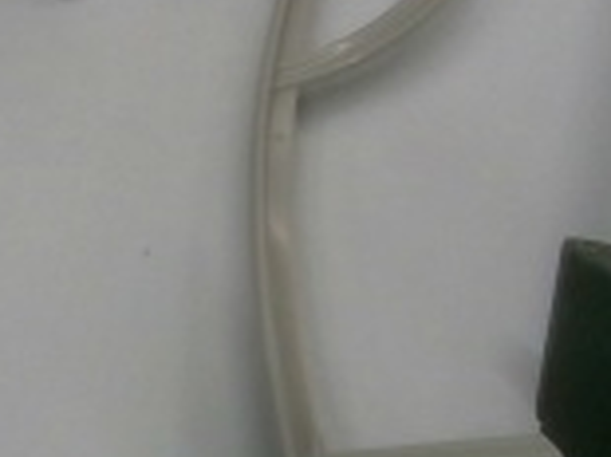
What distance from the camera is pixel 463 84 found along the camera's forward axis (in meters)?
0.224

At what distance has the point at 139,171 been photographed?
20.8cm

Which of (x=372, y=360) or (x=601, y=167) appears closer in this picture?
(x=372, y=360)

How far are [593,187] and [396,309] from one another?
5.6cm

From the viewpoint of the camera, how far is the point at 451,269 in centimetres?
19.3

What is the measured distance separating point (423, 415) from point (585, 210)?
63 millimetres

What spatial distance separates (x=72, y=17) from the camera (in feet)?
0.782

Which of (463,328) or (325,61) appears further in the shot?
(325,61)

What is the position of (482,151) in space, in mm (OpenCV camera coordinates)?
(41, -18, 212)

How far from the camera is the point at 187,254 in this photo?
0.638 feet

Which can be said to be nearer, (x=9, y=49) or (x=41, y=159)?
(x=41, y=159)

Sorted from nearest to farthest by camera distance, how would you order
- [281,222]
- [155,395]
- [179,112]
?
1. [155,395]
2. [281,222]
3. [179,112]

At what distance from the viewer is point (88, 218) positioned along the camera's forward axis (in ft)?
0.655

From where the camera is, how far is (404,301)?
189 mm

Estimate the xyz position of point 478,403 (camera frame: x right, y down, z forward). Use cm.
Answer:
(3.3, 3.5, 17.6)

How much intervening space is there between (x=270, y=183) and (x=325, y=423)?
0.198 ft

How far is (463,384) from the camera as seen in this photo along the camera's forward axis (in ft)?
0.585

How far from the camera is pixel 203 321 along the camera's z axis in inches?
7.27

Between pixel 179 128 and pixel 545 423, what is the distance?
0.134 m

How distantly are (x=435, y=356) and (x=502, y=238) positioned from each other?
34 mm

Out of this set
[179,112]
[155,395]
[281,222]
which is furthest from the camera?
[179,112]

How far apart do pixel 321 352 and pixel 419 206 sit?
4.4 cm

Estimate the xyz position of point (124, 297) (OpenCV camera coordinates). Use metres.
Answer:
(-0.041, 0.015, 0.188)
